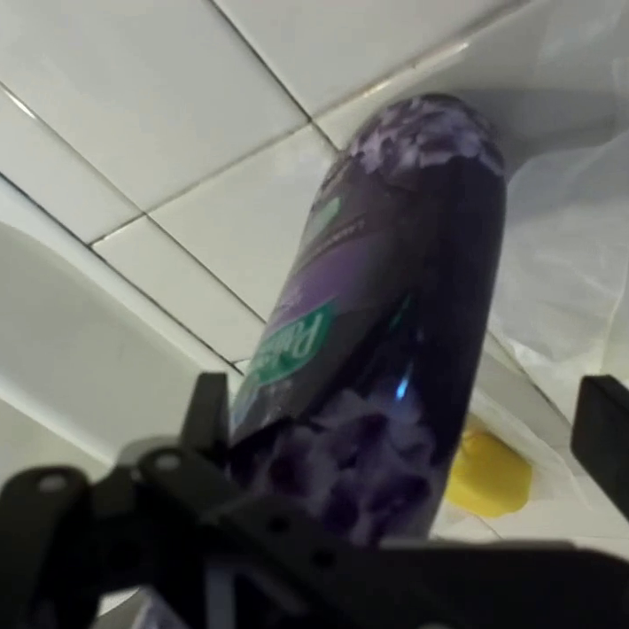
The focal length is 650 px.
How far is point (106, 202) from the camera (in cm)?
31.5
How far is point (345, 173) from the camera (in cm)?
20.2
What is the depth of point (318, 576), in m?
0.08
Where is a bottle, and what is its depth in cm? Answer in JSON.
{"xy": [353, 395], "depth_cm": 14.3}
